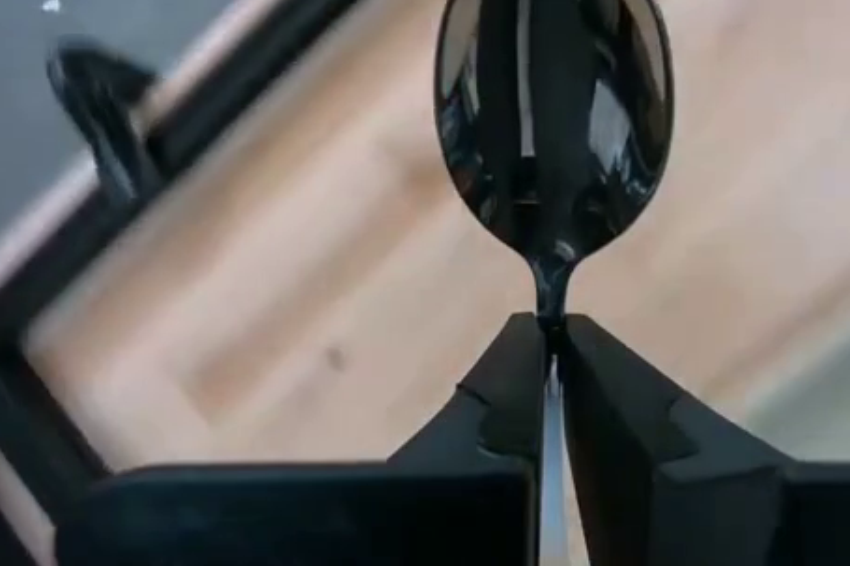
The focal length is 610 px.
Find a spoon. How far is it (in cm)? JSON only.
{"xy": [553, 86], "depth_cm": 9.6}
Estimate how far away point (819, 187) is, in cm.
24.3
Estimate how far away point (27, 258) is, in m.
0.28
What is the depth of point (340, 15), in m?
0.27
